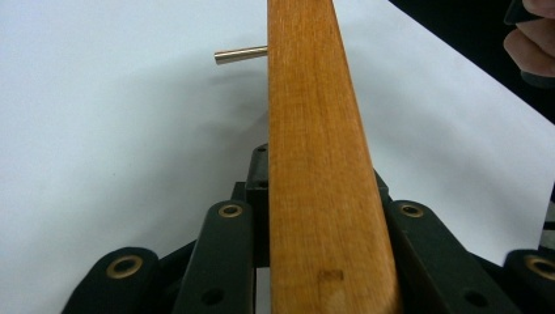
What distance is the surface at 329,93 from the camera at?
0.087 metres
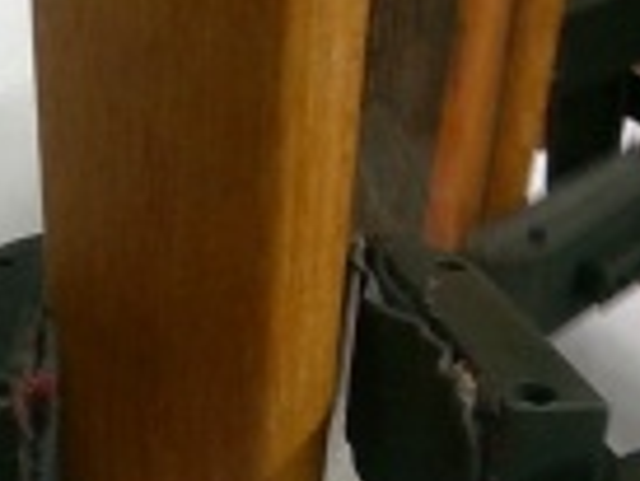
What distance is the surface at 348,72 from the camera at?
0.077 metres
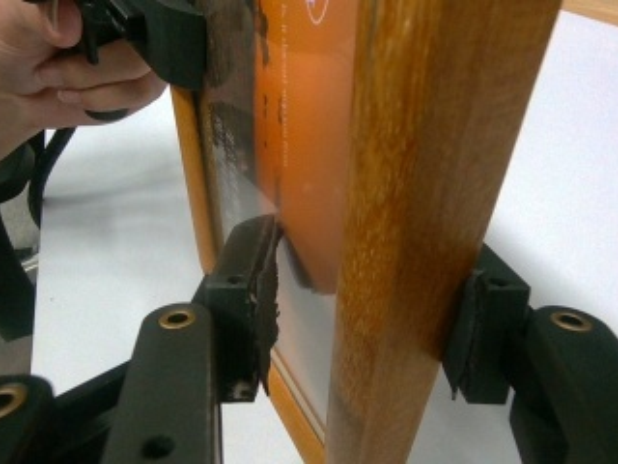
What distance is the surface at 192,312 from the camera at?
0.071 metres
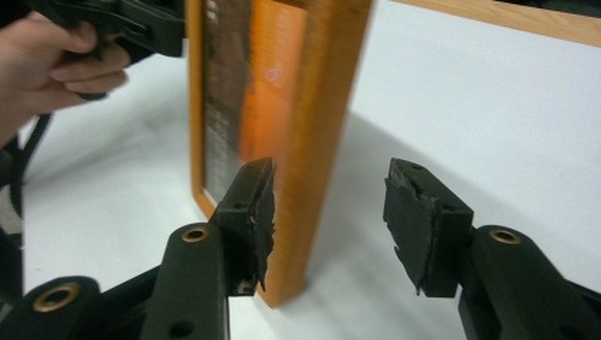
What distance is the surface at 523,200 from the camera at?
0.194 metres
